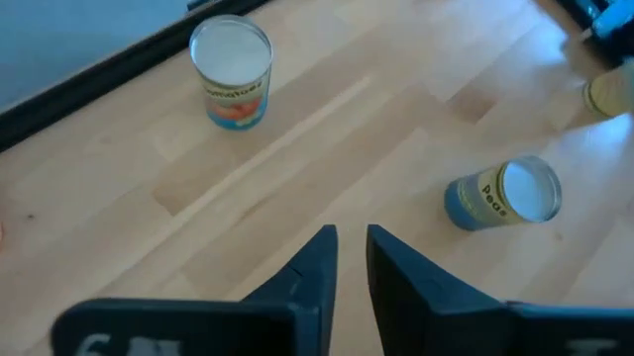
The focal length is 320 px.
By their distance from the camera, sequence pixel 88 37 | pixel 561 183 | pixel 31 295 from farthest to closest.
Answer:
1. pixel 88 37
2. pixel 561 183
3. pixel 31 295

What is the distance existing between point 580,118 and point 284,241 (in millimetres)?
474

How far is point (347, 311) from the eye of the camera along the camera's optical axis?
34.0 cm

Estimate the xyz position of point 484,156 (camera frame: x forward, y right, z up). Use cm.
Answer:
(42.1, 21.8, 3.3)

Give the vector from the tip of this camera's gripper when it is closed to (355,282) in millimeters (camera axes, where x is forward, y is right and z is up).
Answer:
(238, 28, -91)

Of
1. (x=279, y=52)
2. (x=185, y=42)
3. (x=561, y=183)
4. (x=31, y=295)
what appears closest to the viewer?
(x=31, y=295)

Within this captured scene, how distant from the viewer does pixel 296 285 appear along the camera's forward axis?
0.208ft

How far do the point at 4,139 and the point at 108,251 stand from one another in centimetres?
14.2

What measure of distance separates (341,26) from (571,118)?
36.6 centimetres

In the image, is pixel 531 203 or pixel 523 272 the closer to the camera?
pixel 531 203

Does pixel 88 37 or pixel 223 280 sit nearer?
pixel 223 280

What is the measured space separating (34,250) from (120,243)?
0.071 meters

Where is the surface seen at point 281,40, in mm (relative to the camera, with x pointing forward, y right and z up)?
(392, -46, 174)

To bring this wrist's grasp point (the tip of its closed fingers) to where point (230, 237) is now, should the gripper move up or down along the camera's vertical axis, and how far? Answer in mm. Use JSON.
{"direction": "down", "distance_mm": 39}

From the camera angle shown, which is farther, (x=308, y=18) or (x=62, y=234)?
(x=308, y=18)

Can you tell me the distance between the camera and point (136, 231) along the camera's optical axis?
1.020 ft

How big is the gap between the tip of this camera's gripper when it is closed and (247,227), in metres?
0.243

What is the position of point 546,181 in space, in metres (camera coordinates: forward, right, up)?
(0.319, 0.228, 0.000)

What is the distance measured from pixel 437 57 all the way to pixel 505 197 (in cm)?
23.0

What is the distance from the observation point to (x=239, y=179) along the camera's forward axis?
34.4cm

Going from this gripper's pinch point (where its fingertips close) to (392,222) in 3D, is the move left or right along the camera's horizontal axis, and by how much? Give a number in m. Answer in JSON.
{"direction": "right", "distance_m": 0.075}

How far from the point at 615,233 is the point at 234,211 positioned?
51.4cm

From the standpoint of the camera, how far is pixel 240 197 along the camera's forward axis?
0.341m

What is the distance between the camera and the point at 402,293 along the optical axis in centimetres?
6.9

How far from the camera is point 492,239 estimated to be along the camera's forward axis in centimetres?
39.7

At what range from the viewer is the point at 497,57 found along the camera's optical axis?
0.464 metres

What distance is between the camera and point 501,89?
45.2 centimetres
